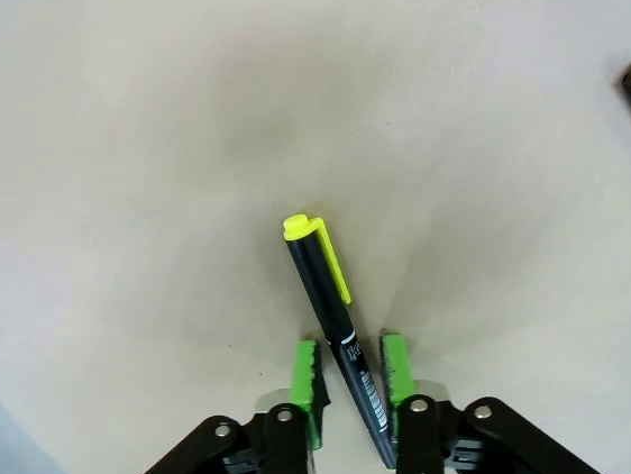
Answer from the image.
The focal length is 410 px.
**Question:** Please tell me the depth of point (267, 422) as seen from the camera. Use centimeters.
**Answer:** 10.0 centimeters, roughly.

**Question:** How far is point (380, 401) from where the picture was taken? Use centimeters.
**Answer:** Point (380, 401) sits about 15.8 centimeters away.

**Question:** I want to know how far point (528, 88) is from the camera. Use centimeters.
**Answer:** 11.5 centimeters or so.

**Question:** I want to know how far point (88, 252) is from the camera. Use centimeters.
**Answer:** Roughly 15.1 centimeters from the viewpoint.

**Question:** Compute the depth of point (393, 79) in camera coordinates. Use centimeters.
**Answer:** About 11.9 centimeters from the camera.

